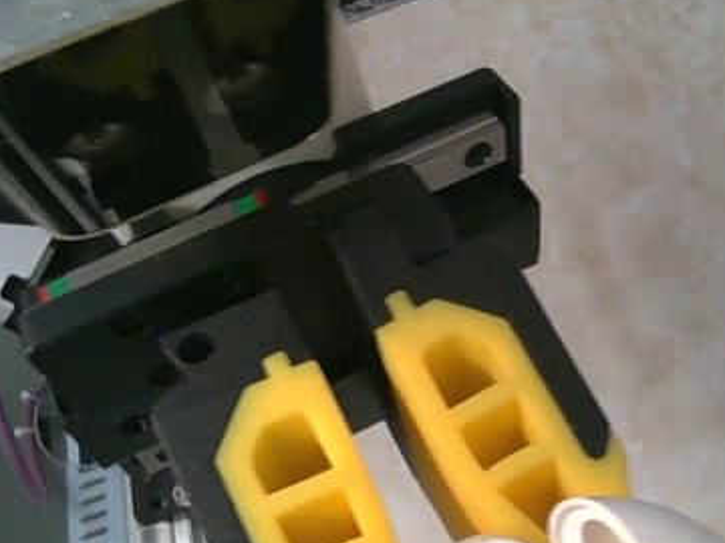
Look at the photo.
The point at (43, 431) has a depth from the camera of 531 millimeters.
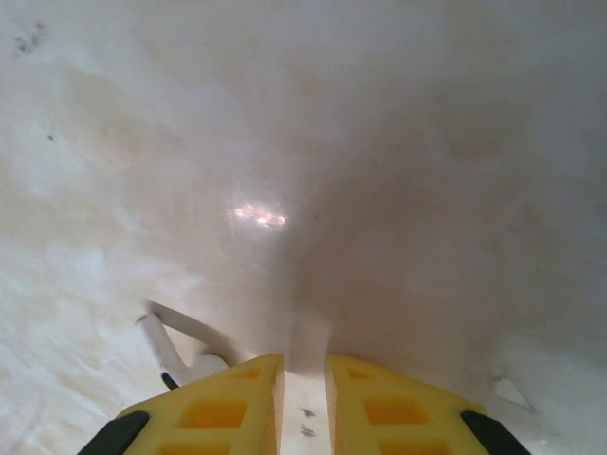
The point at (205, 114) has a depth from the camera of 74 millimeters.
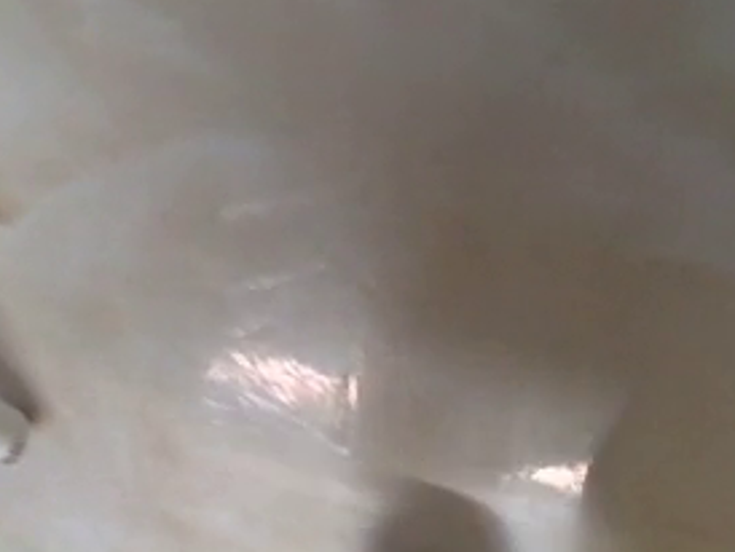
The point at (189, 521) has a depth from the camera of 117 millimeters.
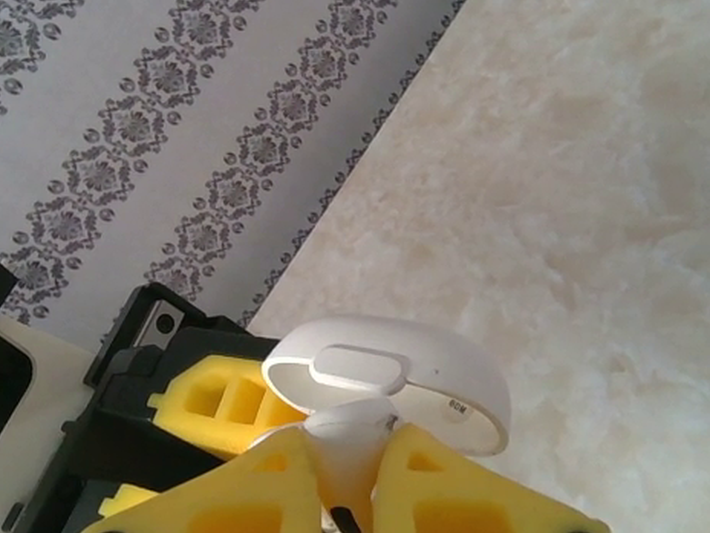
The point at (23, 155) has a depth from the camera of 547 millimeters.
